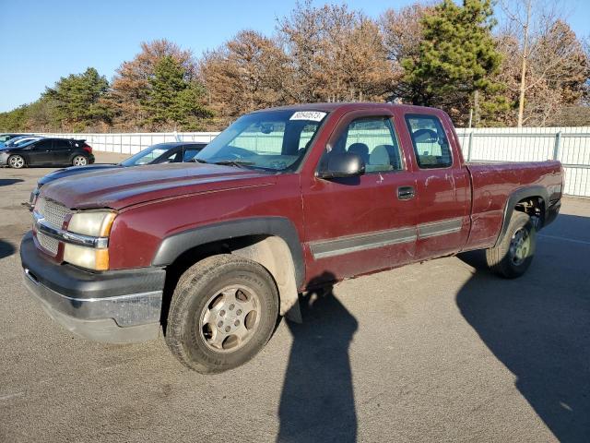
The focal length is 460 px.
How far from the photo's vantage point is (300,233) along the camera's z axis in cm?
346

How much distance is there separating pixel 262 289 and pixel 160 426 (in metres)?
1.09

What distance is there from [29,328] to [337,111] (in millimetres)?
3246

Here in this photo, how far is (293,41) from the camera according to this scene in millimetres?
36688

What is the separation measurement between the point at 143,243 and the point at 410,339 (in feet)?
7.70

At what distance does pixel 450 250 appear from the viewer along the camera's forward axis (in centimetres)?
464

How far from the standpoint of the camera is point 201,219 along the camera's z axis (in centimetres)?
295

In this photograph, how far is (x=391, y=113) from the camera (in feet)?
13.9

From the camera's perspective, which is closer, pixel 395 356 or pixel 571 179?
pixel 395 356

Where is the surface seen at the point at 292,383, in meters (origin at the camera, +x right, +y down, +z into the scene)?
(-0.02, 1.11, 3.17)

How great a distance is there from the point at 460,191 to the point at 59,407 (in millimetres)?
3819

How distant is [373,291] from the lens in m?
5.07

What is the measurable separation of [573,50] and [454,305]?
36229 mm

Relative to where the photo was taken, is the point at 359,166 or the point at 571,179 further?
the point at 571,179

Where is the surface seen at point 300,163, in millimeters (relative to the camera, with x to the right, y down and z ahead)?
(39, -444, 3549)

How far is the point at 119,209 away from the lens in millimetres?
2748

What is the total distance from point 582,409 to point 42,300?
3542 millimetres

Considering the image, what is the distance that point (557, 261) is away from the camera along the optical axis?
259 inches

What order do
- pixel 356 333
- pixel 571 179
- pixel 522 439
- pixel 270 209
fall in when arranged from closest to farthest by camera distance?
pixel 522 439
pixel 270 209
pixel 356 333
pixel 571 179

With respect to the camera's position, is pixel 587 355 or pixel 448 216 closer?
pixel 587 355

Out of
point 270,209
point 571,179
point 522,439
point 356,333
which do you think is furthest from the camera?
point 571,179

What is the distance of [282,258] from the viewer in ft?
11.4

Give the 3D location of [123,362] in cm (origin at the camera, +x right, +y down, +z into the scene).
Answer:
(-128, 105, 345)
